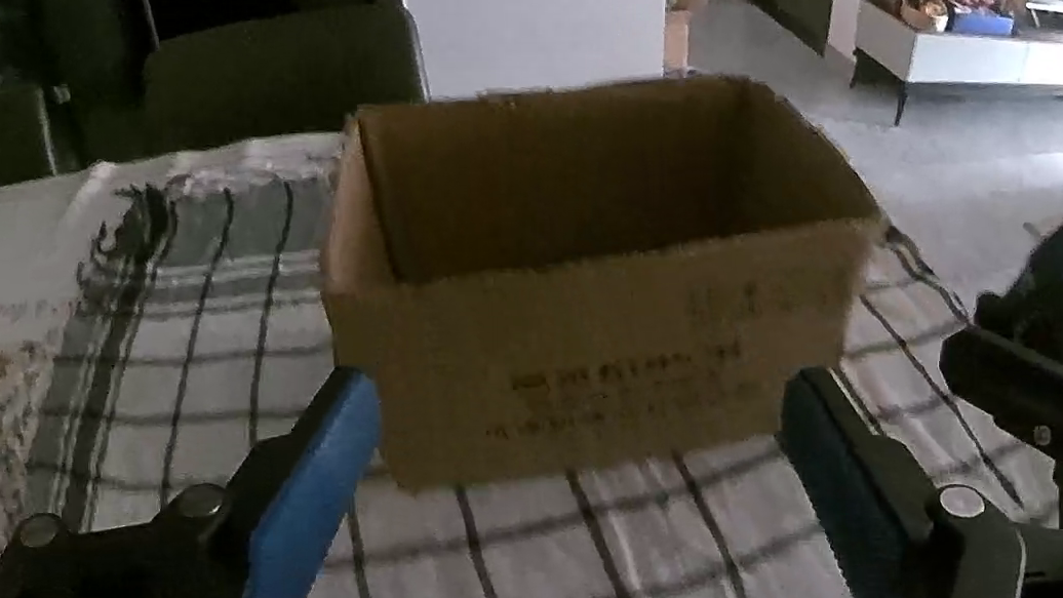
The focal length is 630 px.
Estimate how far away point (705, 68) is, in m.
2.594
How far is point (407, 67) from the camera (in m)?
0.668
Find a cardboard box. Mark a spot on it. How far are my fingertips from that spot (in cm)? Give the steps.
Where the fingertips would meet: at (578, 373), depth ≈ 13.1 cm
Cardboard box: at (606, 273), depth ≈ 22.5 cm
Forward = object depth - fingertip depth = 22.5 - 13.1 = 9.4 cm
Right of the fingertips ≈ 1.0 cm
Down from the fingertips ≈ -1.2 cm
Distance = √(forward² + right² + down²) = √(9.4² + 1.0² + (-1.2)²) = 9.5 cm
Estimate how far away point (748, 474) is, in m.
0.308
